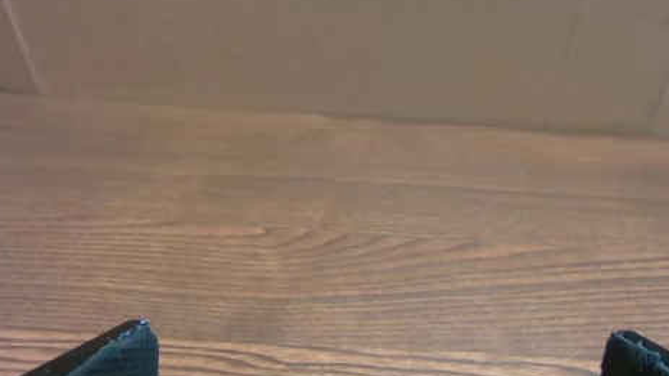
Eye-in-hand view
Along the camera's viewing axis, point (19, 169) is 48.7 centimeters out.
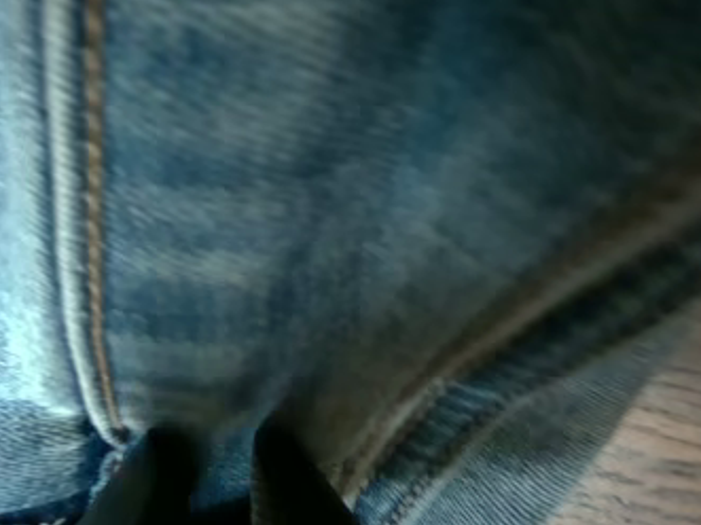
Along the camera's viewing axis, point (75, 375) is 9.8 centimeters out.
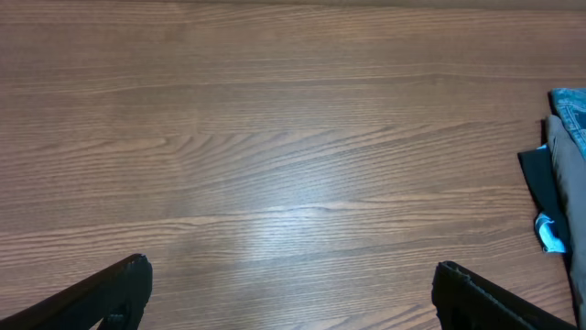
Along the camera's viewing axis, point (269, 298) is 41.1 centimeters out.
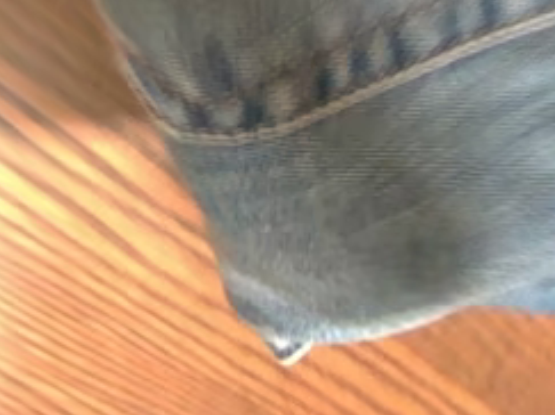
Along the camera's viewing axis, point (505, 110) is 18.2 centimeters out.
